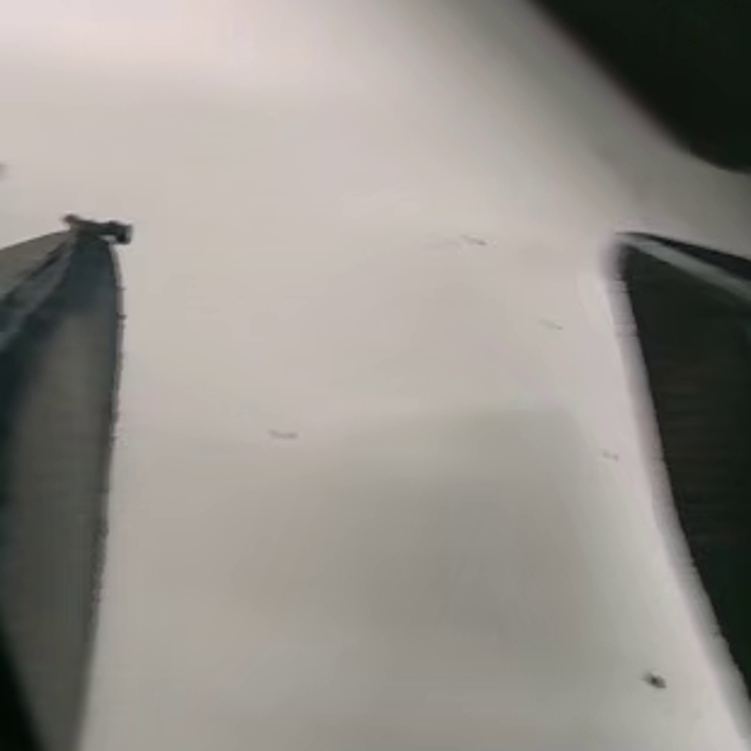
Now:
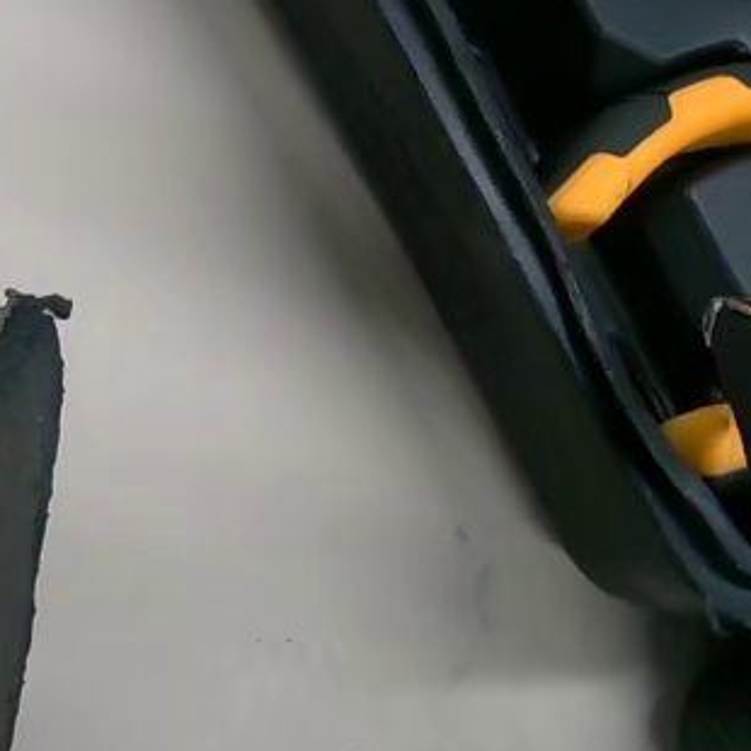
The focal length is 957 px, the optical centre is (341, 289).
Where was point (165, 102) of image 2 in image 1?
out of view
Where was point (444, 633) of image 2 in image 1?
hidden
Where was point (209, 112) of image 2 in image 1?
out of view
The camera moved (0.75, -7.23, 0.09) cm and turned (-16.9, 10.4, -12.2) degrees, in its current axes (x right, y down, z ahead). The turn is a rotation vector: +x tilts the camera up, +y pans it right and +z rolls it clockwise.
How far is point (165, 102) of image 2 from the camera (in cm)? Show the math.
Match in image 1: out of view, so can't triangulate
Depth by eye ≈ 12.6 cm
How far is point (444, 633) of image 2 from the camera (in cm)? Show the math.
Match in image 1: hidden, so can't triangulate
Depth by eye ≈ 12.0 cm
